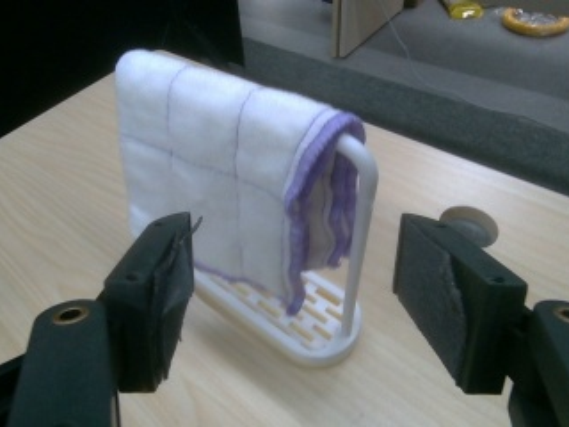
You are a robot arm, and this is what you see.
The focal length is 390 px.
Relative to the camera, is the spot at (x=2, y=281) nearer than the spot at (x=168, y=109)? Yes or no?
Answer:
no
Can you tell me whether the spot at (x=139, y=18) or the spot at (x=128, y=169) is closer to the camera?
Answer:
the spot at (x=128, y=169)
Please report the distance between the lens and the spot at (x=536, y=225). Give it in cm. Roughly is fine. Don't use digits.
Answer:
thirty-six centimetres
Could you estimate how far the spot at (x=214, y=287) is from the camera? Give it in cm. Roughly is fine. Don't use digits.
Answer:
thirty-one centimetres
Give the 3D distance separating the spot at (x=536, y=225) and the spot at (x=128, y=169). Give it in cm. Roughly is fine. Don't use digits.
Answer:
thirty-five centimetres
